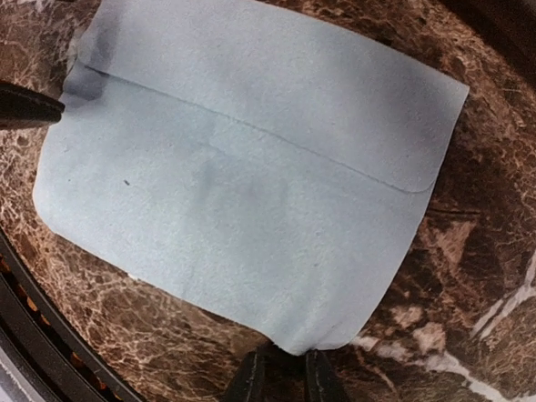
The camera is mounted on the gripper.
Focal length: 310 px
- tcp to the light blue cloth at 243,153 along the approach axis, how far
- Roughly 1.1 inches ahead of the tips.
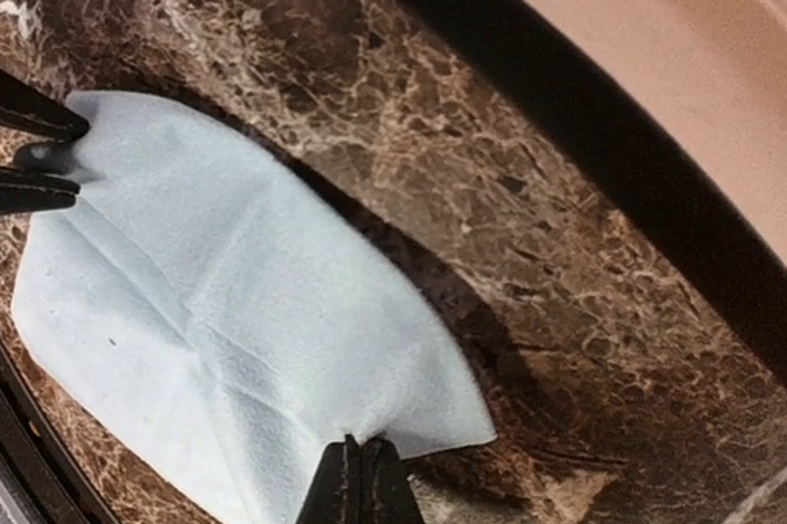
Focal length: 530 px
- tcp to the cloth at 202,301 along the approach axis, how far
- Roughly 1.3 inches ahead of the tips.
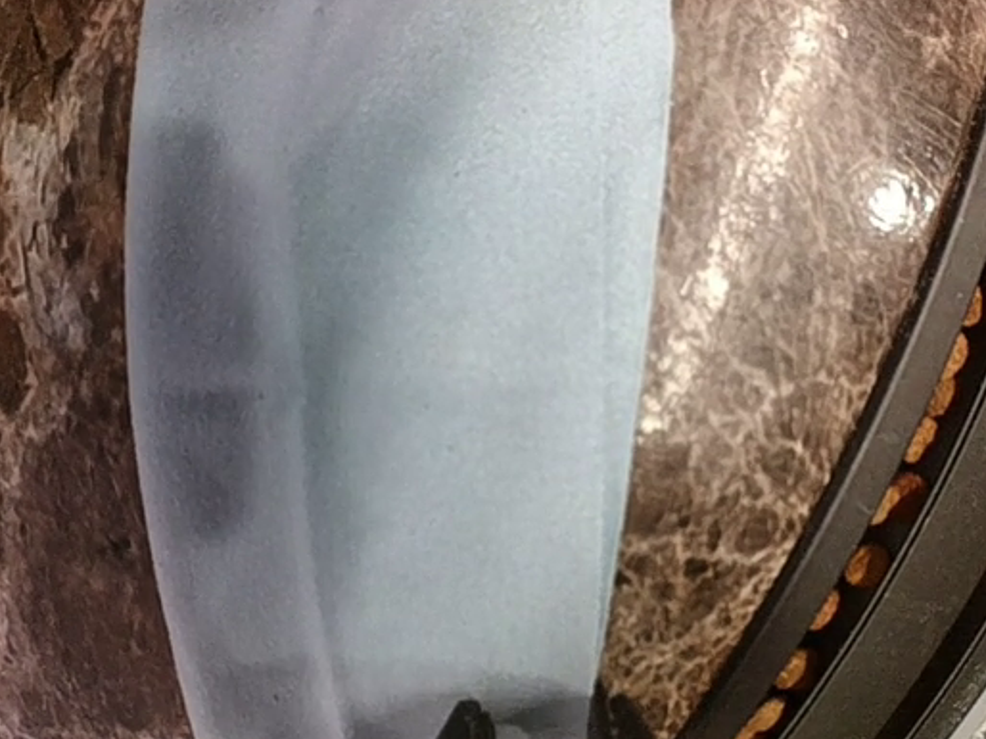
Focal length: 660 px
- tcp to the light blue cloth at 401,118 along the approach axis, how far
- Roughly 0.8 inches ahead of the tips.
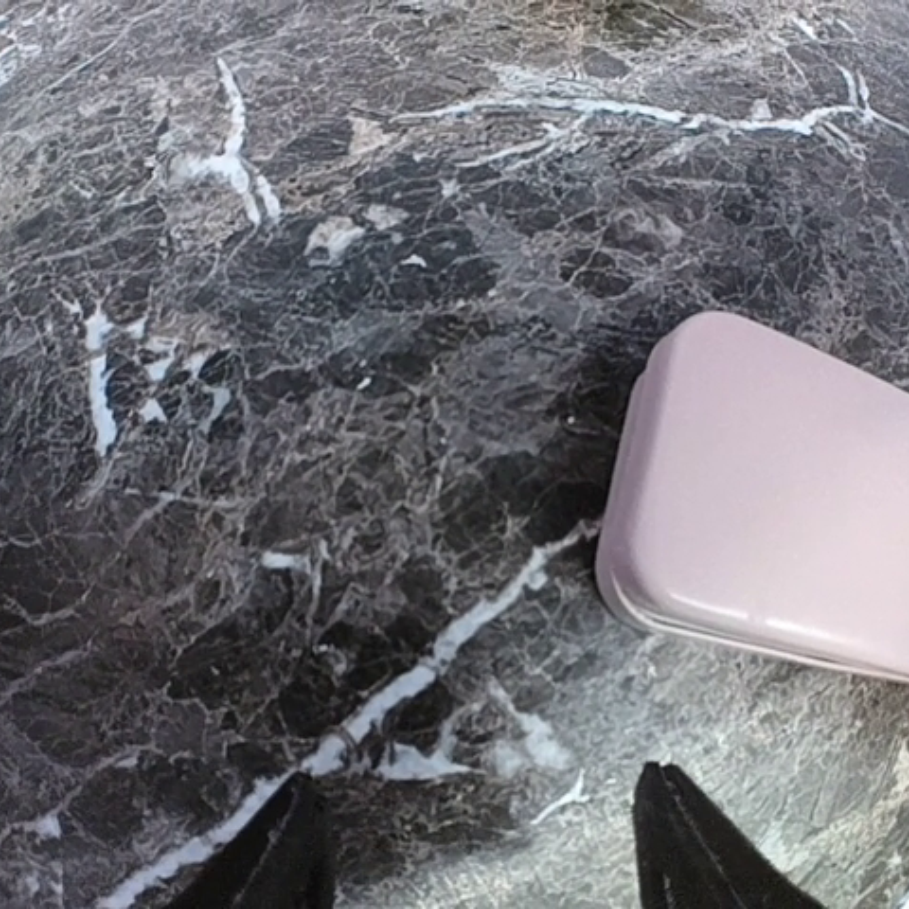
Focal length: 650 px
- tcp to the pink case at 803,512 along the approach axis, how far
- Roughly 1.9 inches ahead of the tips.
